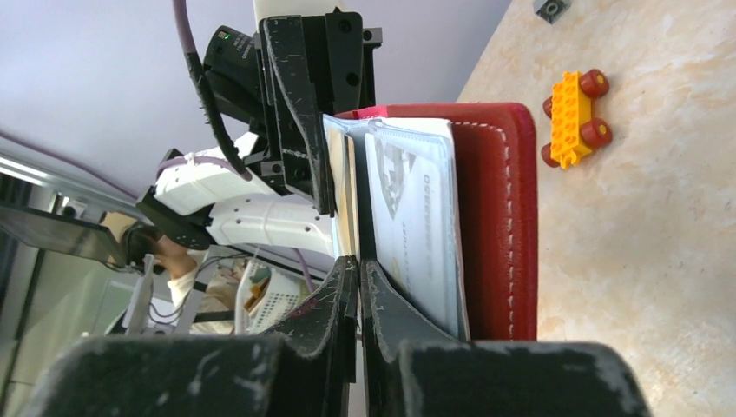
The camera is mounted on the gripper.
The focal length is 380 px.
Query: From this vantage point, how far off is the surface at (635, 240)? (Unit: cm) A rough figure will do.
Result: I'd estimate 29 cm.
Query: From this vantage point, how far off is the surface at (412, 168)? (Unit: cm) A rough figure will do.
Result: I'd estimate 10 cm.
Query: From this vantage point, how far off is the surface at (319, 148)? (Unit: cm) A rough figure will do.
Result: I'd estimate 18 cm.
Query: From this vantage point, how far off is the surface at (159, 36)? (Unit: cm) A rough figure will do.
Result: I'd estimate 65 cm.
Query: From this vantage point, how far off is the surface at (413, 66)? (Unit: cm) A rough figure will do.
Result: I'd estimate 73 cm.
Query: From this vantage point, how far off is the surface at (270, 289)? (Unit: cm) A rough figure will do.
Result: I'd estimate 91 cm.
